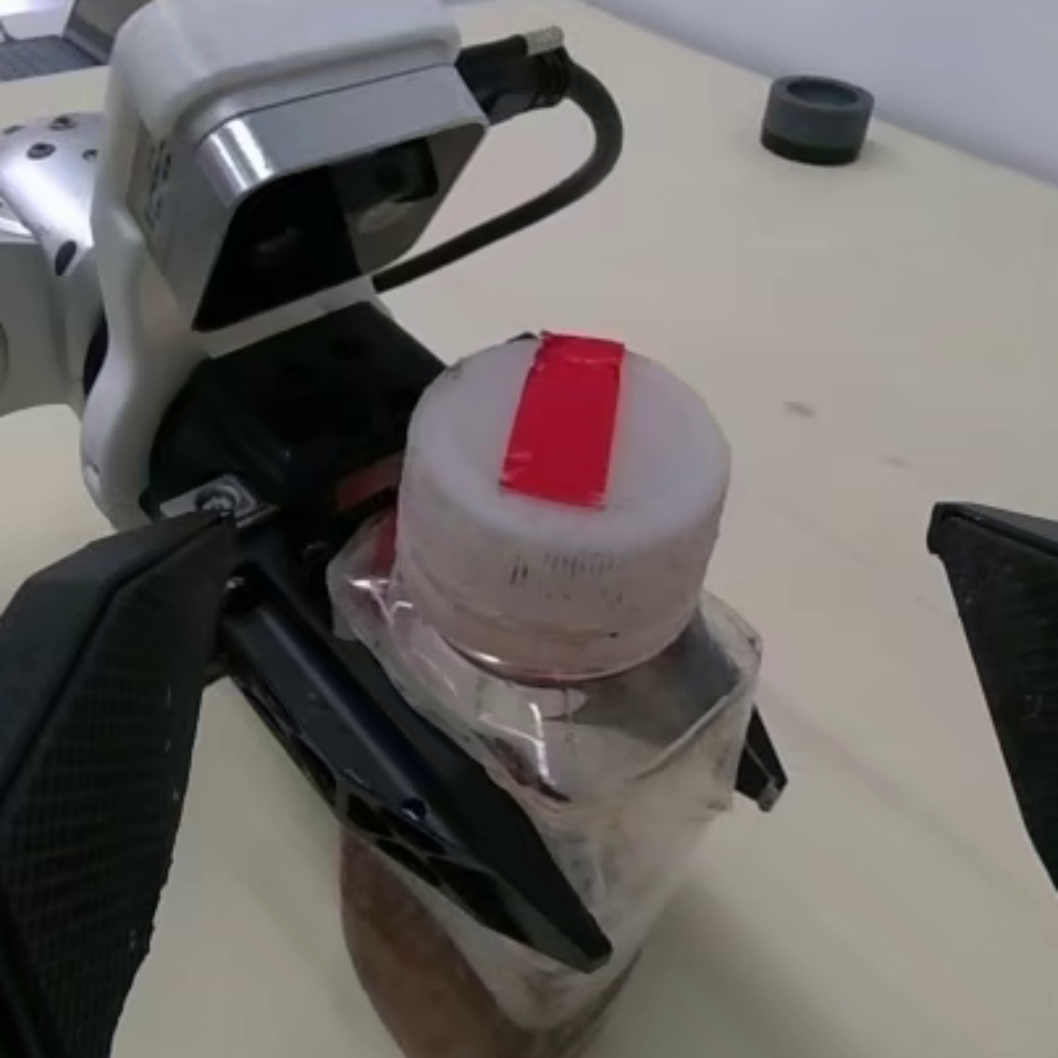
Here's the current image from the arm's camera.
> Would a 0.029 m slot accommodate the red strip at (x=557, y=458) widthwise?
yes
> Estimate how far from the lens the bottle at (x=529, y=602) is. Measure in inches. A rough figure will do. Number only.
5
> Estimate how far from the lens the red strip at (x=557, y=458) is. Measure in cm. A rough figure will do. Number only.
12
